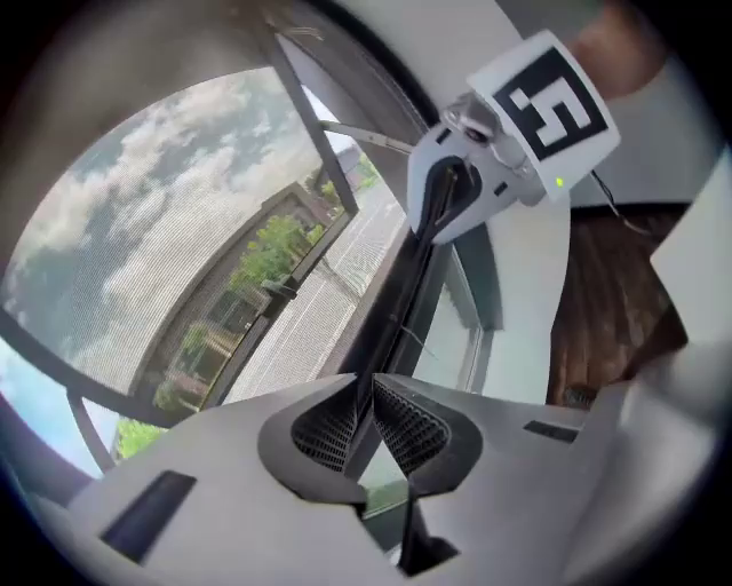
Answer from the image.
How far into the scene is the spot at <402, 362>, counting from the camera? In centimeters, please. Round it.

17

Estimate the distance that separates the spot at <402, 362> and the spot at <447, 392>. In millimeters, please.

108

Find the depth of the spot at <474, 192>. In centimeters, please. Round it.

13

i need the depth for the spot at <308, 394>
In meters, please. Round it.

0.07

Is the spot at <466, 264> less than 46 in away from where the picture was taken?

yes

